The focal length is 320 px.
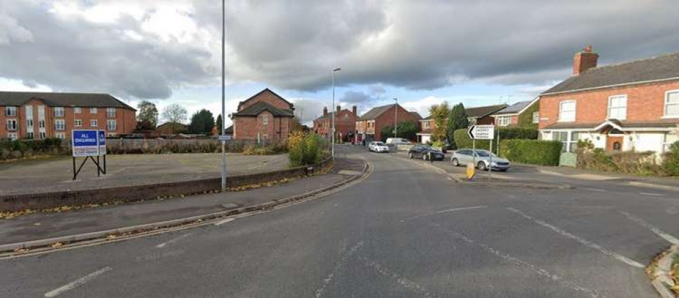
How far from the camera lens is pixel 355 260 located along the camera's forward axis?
207 inches

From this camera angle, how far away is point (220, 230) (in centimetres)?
720

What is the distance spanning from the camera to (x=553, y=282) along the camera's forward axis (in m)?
4.49

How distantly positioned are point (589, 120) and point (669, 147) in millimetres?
7140

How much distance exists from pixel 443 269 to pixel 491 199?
707 centimetres

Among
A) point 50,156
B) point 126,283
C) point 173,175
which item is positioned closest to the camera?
point 126,283

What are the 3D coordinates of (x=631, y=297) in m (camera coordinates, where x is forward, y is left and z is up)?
(4.12, -3.73, -1.90)

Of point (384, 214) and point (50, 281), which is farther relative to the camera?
point (384, 214)

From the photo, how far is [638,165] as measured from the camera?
1920cm

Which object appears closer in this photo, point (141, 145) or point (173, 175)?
point (173, 175)

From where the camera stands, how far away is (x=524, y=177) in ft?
57.4

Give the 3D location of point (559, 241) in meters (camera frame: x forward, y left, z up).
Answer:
(6.37, -4.35, -1.83)

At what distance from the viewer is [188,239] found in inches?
258

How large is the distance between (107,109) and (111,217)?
74.4 meters

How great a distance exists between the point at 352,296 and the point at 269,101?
66.2 m

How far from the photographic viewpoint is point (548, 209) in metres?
9.51

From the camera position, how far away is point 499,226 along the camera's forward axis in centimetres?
746

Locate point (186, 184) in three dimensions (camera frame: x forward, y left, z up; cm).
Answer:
(1101, 524, -122)

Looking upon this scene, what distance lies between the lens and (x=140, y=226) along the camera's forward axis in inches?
285

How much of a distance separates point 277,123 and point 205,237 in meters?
44.8

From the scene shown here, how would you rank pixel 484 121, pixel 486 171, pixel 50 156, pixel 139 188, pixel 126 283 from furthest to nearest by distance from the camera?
pixel 484 121 → pixel 50 156 → pixel 486 171 → pixel 139 188 → pixel 126 283

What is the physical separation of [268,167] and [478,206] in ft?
44.6

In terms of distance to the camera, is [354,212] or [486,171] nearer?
[354,212]
